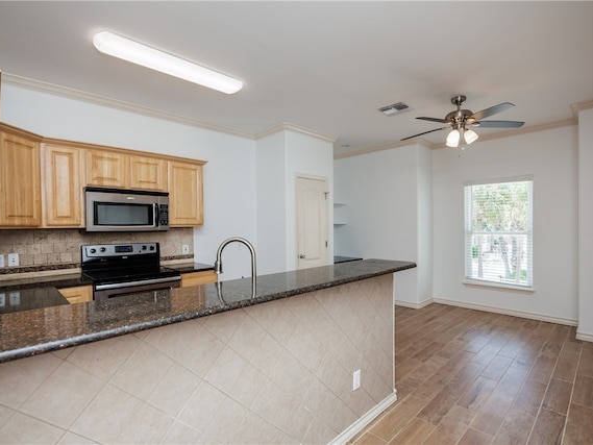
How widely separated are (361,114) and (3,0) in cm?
325

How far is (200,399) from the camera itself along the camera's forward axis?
1.41 meters

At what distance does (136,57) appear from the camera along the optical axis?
248 centimetres

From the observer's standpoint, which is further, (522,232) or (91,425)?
(522,232)

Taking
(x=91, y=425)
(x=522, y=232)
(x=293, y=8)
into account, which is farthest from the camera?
(x=522, y=232)

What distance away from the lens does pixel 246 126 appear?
172 inches

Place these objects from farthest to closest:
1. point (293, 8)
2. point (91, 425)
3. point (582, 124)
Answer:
1. point (582, 124)
2. point (293, 8)
3. point (91, 425)

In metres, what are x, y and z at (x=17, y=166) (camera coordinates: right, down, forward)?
(-2.26, -0.46, 2.65)

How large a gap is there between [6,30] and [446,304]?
6.17 meters

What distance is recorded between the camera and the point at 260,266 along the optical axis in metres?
4.69

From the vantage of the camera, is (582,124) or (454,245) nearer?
(582,124)

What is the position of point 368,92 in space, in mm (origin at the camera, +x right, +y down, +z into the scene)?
(741, -1341, 3326)

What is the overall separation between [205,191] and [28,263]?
1.95m

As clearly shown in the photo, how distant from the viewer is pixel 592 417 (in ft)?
7.69

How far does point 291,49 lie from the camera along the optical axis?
8.19ft

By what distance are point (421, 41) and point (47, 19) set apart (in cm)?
256

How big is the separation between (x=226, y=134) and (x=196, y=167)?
0.87 meters

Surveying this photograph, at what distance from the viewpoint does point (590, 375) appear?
2.94m

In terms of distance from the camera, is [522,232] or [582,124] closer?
[582,124]

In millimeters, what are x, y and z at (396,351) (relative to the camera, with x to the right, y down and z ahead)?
(1099, 1418, 3540)

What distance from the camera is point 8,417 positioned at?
3.29 feet

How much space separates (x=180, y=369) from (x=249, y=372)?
37 centimetres

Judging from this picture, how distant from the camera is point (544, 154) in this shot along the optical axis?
4.50m
